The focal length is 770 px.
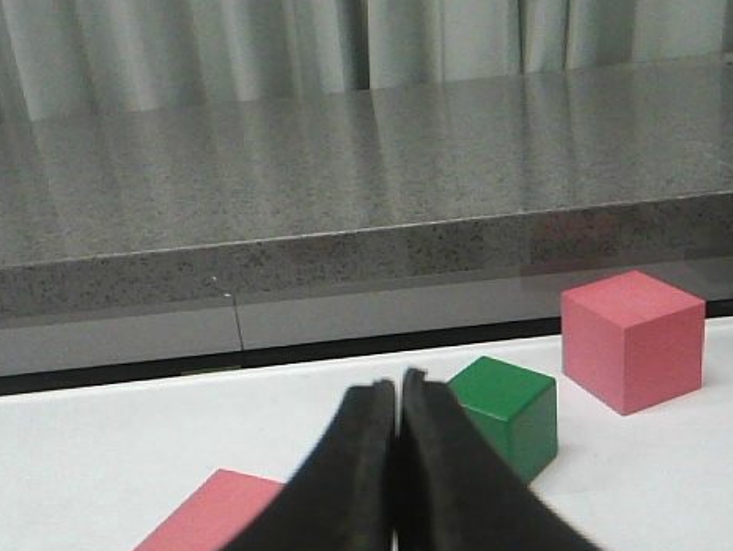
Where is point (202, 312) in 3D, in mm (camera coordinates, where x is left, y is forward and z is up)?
(116, 551, -26)

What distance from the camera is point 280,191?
0.638 meters

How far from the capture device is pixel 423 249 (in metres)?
0.530

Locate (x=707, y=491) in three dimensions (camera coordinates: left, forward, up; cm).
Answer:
(-17.2, 39.0, -10.9)

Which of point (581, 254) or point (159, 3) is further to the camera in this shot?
point (159, 3)

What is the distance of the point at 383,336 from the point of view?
564 millimetres

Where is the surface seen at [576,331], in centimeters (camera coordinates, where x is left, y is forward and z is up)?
(-13.1, 47.9, -3.5)

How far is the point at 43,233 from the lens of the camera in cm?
59.5

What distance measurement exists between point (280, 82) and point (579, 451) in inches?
33.37

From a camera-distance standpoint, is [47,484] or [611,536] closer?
[611,536]

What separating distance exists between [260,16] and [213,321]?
67.6 cm

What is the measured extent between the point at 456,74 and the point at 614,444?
0.782 meters

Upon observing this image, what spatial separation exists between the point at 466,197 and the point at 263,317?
0.172 meters

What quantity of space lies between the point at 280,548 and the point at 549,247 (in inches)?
18.79

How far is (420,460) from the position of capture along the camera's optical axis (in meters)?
0.097

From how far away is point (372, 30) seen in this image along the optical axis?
1090 millimetres

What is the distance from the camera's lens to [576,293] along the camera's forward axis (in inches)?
18.91

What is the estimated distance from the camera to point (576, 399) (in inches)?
18.83

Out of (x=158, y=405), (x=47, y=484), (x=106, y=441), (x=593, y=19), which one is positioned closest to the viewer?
(x=47, y=484)

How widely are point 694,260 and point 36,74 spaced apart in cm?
92.1

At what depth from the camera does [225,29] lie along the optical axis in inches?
43.32

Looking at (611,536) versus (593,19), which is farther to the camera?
(593,19)

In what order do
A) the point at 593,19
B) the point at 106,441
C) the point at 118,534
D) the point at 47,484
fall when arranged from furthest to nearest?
the point at 593,19 → the point at 106,441 → the point at 47,484 → the point at 118,534
